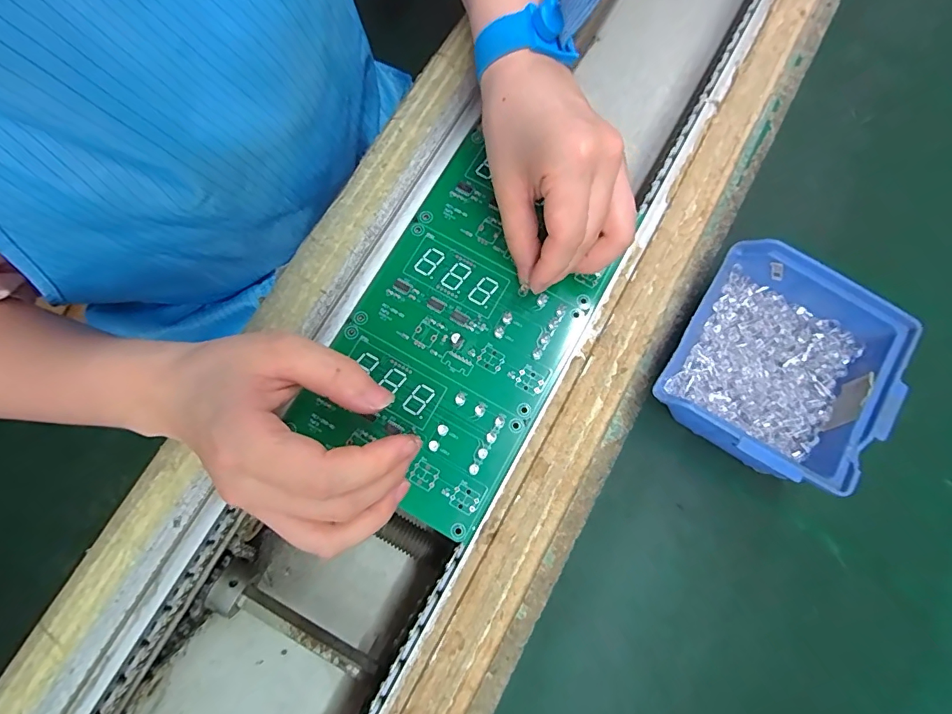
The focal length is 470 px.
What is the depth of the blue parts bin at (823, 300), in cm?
24.9
